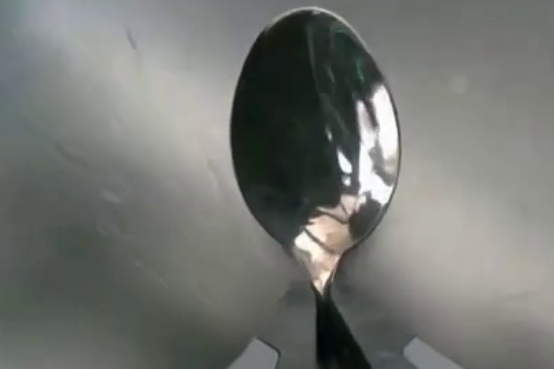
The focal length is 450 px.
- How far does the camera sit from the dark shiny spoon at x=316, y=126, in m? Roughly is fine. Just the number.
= 0.12
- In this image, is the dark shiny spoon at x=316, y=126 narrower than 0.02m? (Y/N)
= N
